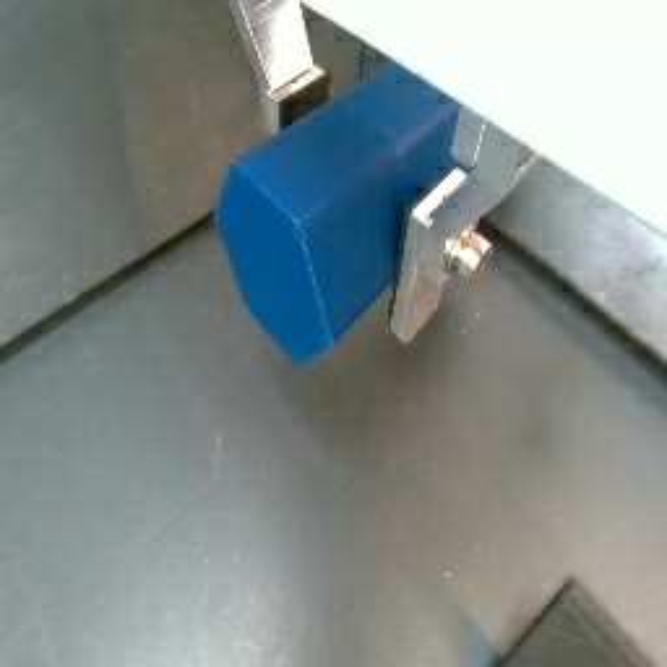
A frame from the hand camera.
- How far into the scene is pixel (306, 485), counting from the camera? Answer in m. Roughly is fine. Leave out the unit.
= 0.17
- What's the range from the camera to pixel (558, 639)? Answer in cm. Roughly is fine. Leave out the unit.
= 12
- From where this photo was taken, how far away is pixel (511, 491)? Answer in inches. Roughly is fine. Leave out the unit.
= 7
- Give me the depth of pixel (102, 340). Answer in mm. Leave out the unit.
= 195
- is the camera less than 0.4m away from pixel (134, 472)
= yes
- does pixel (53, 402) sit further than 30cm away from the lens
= no
